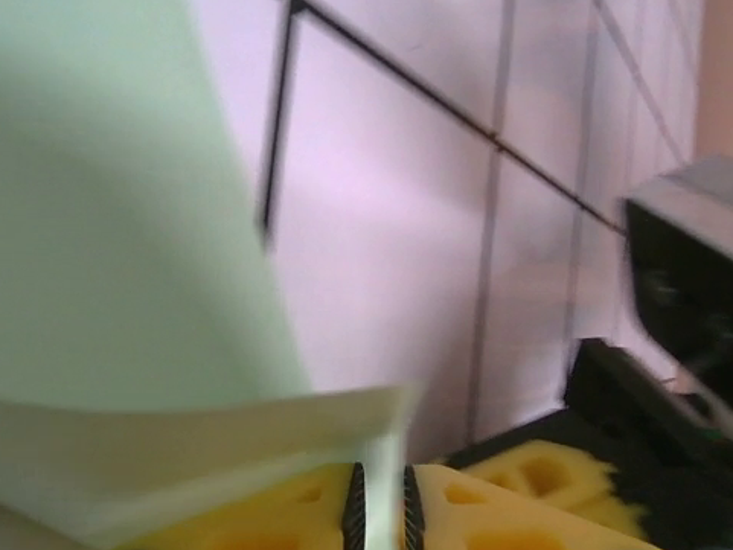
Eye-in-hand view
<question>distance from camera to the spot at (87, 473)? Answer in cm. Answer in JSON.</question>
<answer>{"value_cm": 8.5}</answer>
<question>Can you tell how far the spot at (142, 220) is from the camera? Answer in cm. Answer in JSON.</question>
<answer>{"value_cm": 8.9}</answer>
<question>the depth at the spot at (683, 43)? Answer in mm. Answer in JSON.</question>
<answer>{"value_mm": 521}</answer>
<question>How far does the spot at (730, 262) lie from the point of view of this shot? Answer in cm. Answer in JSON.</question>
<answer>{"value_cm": 10.5}</answer>
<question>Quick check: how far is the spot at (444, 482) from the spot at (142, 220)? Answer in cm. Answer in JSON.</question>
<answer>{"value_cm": 5.7}</answer>
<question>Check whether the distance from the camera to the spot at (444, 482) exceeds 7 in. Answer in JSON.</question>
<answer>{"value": false}</answer>
